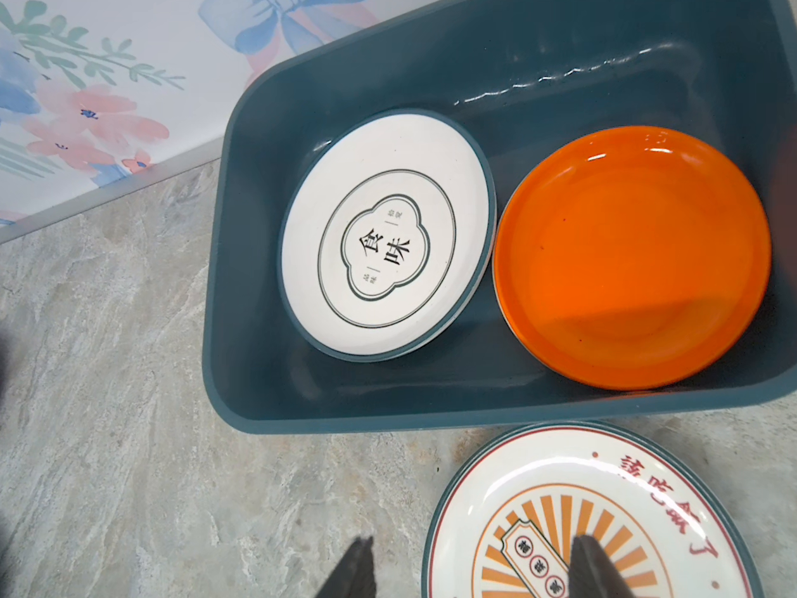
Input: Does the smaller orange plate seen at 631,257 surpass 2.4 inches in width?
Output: yes
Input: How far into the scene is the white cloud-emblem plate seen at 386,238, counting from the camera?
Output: 12.4 inches
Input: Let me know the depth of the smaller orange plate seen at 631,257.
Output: 10.1 inches
